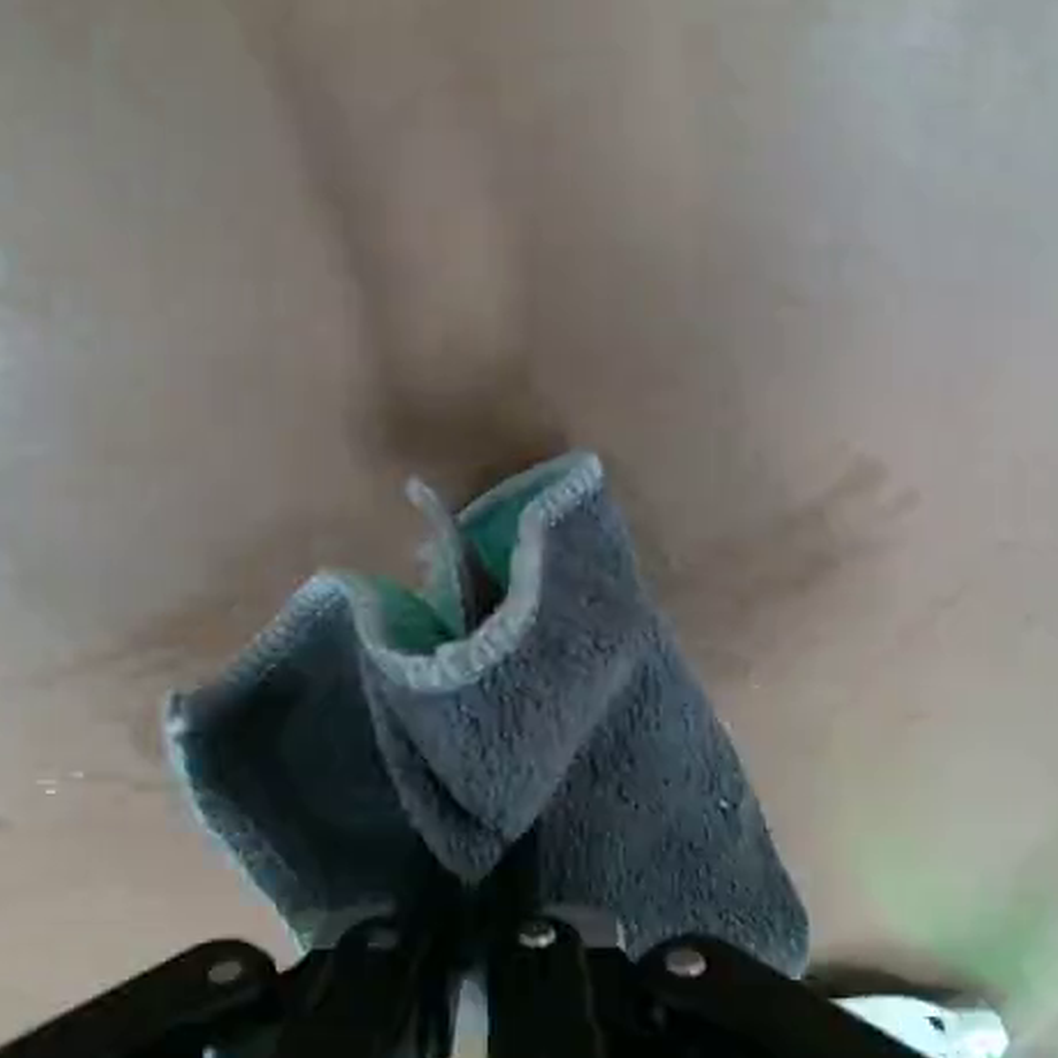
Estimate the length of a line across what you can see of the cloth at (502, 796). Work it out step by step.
Actual size ≈ 7.6 cm
Endpoints: (276, 904), (706, 701)
Size in pixels = sqrt((706 - 276)^2 + (904 - 701)^2) = 476 px
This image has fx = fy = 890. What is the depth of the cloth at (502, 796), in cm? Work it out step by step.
Depth = focal length * actual size / size in pixels = 890 * 7.6 / 476 = 14.2 cm
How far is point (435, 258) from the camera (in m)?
0.161
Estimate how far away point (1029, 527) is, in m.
0.228
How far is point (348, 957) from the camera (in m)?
0.104
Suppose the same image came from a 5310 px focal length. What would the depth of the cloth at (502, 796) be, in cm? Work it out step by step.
Depth = focal length * actual size / size in pixels = 5310 * 7.6 / 476 = 84.8 cm
